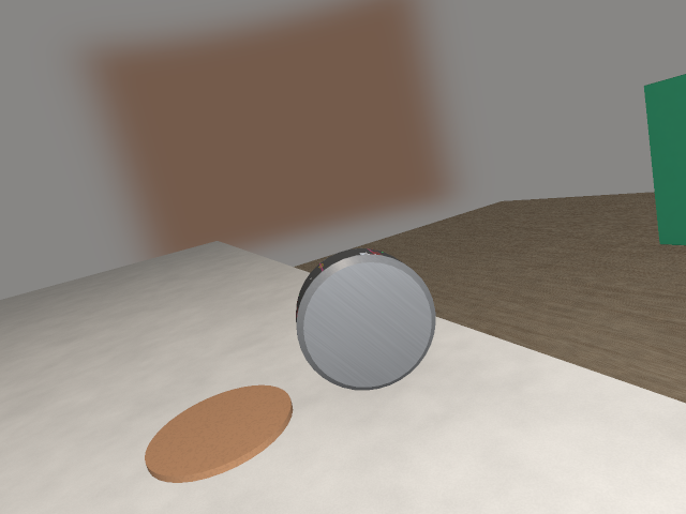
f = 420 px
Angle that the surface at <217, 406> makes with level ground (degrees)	0
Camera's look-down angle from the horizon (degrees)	10
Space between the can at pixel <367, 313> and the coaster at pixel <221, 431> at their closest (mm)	26
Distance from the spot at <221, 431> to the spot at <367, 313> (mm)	111
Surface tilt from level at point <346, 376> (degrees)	90
